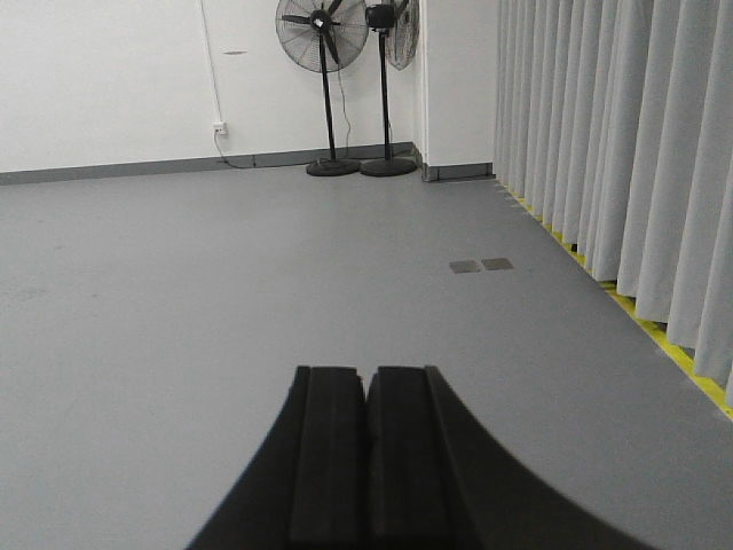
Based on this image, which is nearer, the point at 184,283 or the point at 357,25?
the point at 184,283

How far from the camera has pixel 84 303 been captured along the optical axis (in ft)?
7.638

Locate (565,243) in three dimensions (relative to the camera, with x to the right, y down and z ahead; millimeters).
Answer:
(861, -48, 2439)

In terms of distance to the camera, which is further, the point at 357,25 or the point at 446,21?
the point at 357,25

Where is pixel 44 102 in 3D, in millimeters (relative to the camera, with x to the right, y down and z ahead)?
(-2229, -1064, 4037)

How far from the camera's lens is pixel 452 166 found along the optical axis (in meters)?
3.526

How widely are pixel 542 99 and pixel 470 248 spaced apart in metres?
0.730

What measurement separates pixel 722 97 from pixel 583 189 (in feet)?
2.884

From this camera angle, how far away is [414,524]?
0.087 m

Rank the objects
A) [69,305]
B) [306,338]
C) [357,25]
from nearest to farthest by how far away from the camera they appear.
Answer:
[306,338] → [69,305] → [357,25]

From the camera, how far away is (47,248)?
2946mm

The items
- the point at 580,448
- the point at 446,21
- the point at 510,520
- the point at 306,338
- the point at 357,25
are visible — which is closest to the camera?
the point at 510,520

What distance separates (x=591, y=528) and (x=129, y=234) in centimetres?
324.2

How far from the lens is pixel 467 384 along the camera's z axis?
5.413ft

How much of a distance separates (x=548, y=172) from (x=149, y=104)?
9.414 ft

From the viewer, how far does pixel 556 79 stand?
239.1 cm

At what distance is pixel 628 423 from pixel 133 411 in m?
1.340

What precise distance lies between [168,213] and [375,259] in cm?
147.0

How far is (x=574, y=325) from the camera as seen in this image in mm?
1904

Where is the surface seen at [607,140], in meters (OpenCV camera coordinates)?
(0.831, -0.389, 1.955)

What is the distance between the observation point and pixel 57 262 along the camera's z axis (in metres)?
2.751

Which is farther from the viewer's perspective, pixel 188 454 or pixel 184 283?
pixel 184 283

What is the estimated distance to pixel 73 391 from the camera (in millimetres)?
1758
